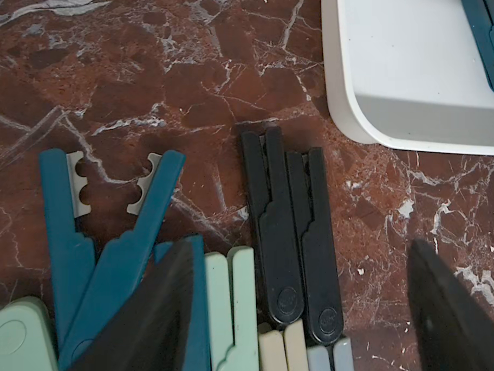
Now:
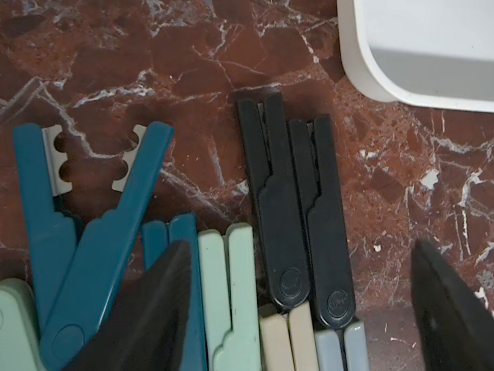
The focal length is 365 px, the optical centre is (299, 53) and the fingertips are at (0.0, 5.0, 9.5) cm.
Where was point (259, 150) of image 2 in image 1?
[260, 178]
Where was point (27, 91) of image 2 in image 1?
[49, 119]
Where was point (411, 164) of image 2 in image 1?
[390, 194]
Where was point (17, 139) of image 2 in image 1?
[43, 163]
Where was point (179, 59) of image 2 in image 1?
[188, 94]
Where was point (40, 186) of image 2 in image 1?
[63, 208]
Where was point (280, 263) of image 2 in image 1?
[277, 283]
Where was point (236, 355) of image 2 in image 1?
[237, 369]
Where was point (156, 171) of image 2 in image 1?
[169, 196]
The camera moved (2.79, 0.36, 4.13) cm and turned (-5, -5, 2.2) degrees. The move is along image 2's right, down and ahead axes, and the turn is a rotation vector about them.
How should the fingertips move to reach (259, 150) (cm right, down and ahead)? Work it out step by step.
Same point in image 1: (260, 178)
Lens distortion: small
Corrected for the turn = (260, 178) rotated by (5, 5, -2.2) degrees = (297, 144)
Parallax in x = 297 - 259 = 38 px
Pixels from centre = 297 - 299 = -2 px
Depth = (focal length · move right - pixels from centre · move ahead) / parallax = (365 · 2.79 - (-2) · 4.13) / 38 = (1018.35 - (-8.26)) / 38 = 1026.61 / 38 = 27.0 cm
Right of the camera ≈ -3.0 cm
Down from the camera ≈ 6.7 cm
From the fingertips = (right, down, depth) - fingertips = (-3.0, 6.7, 27.0) - (0.0, 5.0, 9.5) = (-3.0, 1.7, 17.5) cm
Would the fingertips close on that exact spot? no
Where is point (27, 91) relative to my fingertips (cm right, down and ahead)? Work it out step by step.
Same point in image 1: (49, 119)
Lens distortion: small
Corrected for the turn = (49, 119) rotated by (5, 5, -2.2) degrees = (98, 92)
Parallax in x = 98 - 27 = 71 px
Pixels from centre = 98 - 299 = -201 px
Depth = (focal length · move right - pixels from centre · move ahead) / parallax = (365 · 2.79 - (-201) · 4.13) / 71 = (1018.35 - (-830.13)) / 71 = 1848.48 / 71 = 26.0 cm
Right of the camera = (x - centre x) · depth / focal length = (27 - 299) · 26.0 / 365 = -19.4 cm
Down from the camera = (y - centre y) · depth / focal length = (91 - 53) · 26.0 / 365 = 2.7 cm
From the fingertips = (right, down, depth) - fingertips = (-19.4, 2.7, 26.0) - (0.0, 5.0, 9.5) = (-19.4, -2.3, 16.5) cm
Would the fingertips close on that exact spot? no
